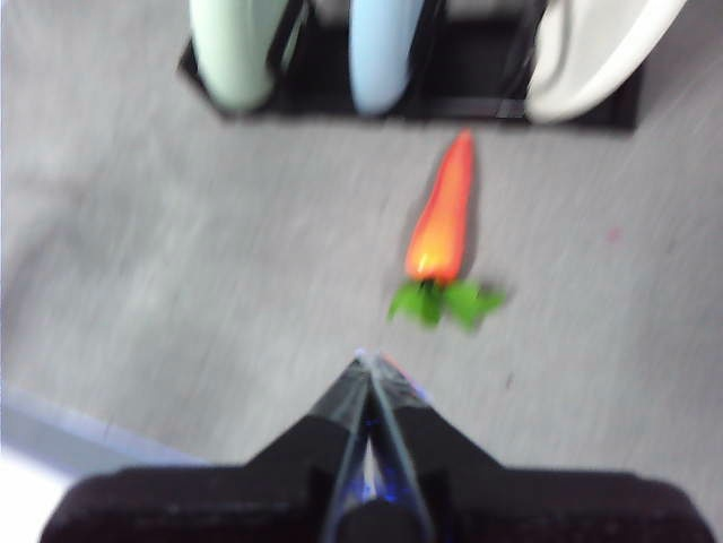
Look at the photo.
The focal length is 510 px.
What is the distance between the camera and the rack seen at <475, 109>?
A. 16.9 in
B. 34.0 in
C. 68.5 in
A
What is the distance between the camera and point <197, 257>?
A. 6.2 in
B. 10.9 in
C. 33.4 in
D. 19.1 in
D
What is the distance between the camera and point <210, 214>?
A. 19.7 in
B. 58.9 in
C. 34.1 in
A
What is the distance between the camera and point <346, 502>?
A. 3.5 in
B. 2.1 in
A
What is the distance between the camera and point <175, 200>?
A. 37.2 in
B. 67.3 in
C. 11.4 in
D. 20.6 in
D
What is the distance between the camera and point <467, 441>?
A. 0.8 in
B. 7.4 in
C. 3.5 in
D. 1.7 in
C
